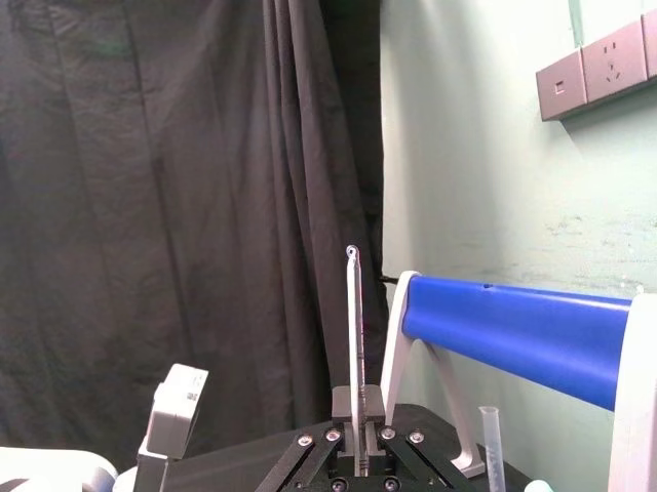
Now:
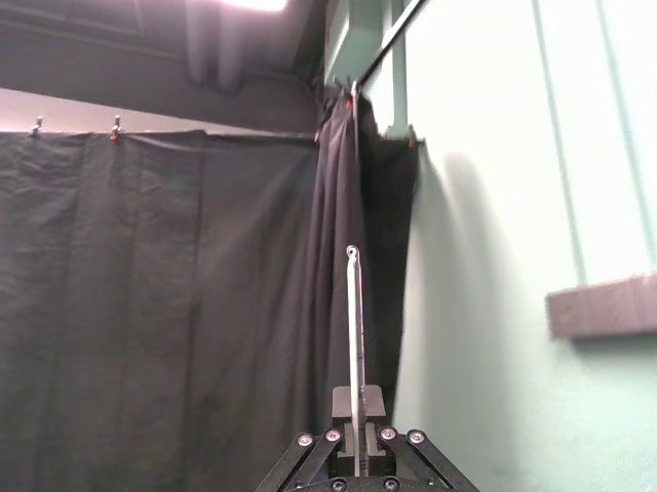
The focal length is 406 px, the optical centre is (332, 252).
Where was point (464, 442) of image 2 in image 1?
[452, 253]
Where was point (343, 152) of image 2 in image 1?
out of view
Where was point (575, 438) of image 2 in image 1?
[563, 221]
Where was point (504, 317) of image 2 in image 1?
[489, 115]
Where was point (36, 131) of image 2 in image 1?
out of view
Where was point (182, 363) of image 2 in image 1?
[157, 222]
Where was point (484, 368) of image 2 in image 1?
[469, 176]
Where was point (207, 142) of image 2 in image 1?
out of view
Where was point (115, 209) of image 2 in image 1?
[32, 61]
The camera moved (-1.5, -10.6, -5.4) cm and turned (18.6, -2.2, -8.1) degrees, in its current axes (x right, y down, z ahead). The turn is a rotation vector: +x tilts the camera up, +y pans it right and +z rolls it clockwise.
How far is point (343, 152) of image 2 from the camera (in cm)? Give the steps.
Same point in image 1: out of view, so can't triangulate
Depth by eye ≈ 113.1 cm
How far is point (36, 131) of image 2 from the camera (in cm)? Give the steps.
Same point in image 1: out of view, so can't triangulate
Depth by eye ≈ 132.8 cm
